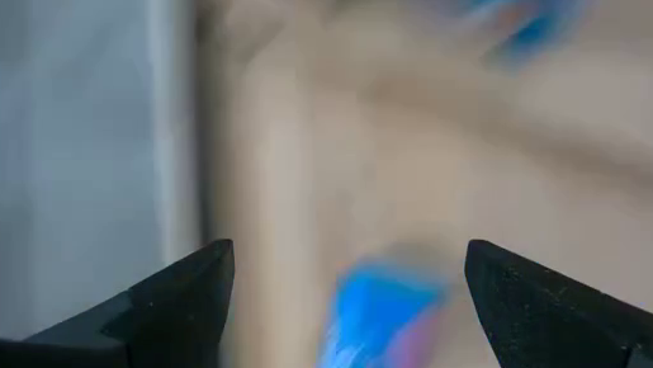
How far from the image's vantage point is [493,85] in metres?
0.24

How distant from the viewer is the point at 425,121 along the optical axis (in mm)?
288

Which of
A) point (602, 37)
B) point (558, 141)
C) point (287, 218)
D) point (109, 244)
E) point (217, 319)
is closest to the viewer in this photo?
point (217, 319)

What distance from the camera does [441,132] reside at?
0.934 ft

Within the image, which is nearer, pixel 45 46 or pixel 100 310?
pixel 100 310

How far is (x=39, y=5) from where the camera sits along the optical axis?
424 millimetres

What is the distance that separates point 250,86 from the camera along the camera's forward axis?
1.075ft

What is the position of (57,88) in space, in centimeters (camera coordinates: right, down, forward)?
(-27.3, -9.7, 40.9)

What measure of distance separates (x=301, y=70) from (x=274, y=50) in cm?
2.9

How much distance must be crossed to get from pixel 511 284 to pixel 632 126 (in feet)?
0.61

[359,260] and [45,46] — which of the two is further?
[45,46]

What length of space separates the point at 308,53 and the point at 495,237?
189mm

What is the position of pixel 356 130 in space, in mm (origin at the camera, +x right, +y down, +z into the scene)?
(22, -39, 301)

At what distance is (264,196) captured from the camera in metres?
0.32

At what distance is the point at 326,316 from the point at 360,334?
2.7 cm

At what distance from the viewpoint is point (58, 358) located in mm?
43

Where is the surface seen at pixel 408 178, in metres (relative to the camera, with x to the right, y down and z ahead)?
(0.057, -0.004, 0.288)

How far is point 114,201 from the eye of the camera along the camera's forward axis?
0.38 meters

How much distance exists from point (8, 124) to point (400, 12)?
1.381ft

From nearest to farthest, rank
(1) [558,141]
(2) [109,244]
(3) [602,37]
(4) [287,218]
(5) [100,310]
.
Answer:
(5) [100,310]
(3) [602,37]
(1) [558,141]
(4) [287,218]
(2) [109,244]

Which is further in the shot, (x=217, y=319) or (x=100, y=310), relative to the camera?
(x=217, y=319)

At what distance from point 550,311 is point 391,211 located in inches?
8.48

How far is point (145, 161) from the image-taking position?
1.207 ft
